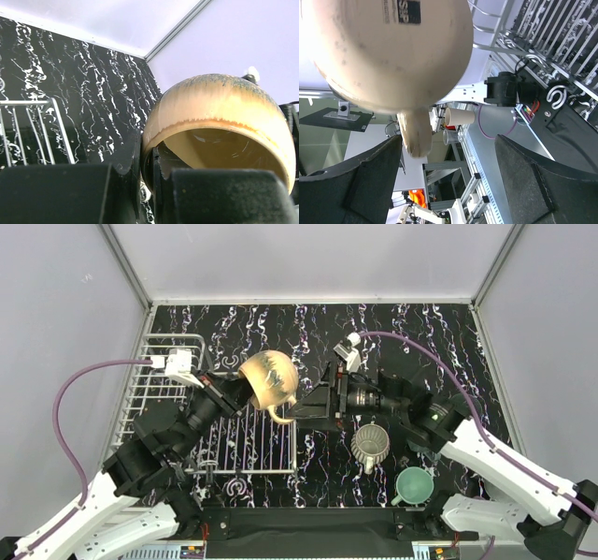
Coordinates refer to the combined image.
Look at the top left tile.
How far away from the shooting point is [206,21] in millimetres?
846

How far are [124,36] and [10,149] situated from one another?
0.660 metres

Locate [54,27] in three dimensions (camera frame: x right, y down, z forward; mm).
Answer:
(-341, -310, 645)

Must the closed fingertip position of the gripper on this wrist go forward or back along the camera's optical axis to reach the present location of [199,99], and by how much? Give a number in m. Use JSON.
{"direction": "back", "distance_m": 0.048}

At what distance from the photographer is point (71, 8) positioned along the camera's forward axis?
2.033ft

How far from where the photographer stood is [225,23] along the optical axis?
793mm

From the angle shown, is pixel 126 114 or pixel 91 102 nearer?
pixel 91 102

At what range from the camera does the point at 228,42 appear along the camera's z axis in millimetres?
787

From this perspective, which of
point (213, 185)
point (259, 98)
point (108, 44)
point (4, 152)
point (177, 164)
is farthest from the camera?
point (108, 44)

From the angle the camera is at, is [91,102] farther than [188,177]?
Yes

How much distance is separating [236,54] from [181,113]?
0.797 meters

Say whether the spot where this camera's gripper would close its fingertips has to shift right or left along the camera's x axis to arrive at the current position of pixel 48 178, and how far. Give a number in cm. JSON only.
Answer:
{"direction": "left", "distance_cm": 1.6}

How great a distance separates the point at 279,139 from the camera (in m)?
0.094

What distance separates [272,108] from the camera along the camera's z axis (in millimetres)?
102

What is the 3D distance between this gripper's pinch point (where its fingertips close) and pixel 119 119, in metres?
0.507

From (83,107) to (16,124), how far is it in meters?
0.186

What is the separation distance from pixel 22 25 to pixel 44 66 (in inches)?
6.17

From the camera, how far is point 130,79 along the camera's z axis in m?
0.821

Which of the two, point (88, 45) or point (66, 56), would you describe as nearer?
point (66, 56)

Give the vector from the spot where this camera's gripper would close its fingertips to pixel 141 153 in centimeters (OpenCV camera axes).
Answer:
(-0.3, 0.6, -3.4)

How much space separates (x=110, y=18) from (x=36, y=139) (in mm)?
545

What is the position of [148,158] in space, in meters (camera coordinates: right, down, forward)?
(-0.001, 0.027, 0.112)

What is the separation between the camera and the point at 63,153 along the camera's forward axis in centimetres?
45.0

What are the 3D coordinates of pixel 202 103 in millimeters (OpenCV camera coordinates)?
(29, -6, 99)

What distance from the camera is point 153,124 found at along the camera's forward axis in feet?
0.369

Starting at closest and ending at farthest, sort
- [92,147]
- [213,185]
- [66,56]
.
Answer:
[213,185] < [92,147] < [66,56]

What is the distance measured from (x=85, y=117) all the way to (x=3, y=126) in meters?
0.201
